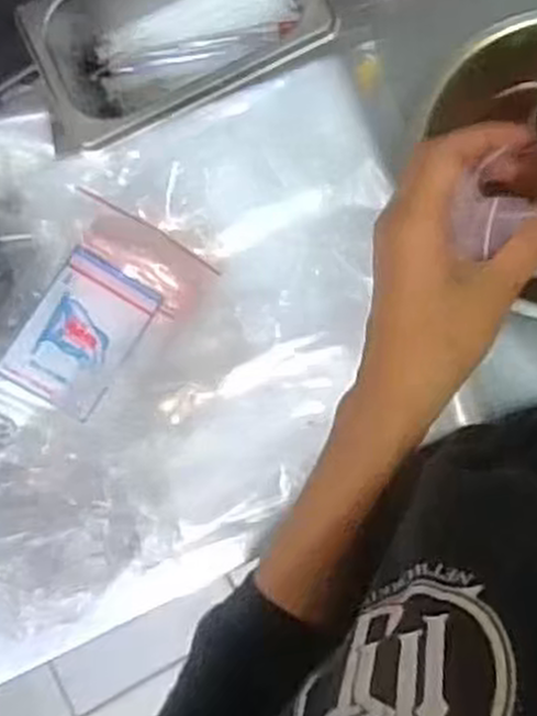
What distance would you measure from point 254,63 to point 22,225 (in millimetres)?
180

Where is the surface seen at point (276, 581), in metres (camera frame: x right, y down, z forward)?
(0.005, 0.094, 0.399)

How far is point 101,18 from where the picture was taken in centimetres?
54.9

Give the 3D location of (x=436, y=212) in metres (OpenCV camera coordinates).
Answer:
(0.073, -0.063, 0.372)

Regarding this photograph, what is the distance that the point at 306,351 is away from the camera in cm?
55.2

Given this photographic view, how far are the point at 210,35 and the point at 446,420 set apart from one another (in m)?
0.288

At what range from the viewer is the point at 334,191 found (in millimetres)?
533

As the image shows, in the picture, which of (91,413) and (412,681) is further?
(91,413)

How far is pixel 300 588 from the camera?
1.269 ft

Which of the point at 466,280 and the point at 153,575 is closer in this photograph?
the point at 466,280

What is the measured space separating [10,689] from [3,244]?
1171 mm

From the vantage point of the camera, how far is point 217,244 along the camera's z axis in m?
0.557

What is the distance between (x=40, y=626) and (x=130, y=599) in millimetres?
51

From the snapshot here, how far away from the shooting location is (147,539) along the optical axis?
0.564 m

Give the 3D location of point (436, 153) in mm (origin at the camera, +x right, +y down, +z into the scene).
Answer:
(74, -91, 376)

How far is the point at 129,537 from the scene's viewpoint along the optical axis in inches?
22.17

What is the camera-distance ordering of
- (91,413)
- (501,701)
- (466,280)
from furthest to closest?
1. (91,413)
2. (466,280)
3. (501,701)

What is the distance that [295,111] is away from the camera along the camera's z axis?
53.9 cm

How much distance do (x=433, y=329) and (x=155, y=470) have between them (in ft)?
0.769

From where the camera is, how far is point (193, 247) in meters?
0.558

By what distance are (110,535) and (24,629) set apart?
0.228 ft

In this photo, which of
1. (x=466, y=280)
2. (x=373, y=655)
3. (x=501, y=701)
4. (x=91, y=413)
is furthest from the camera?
(x=91, y=413)

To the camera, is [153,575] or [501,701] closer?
[501,701]
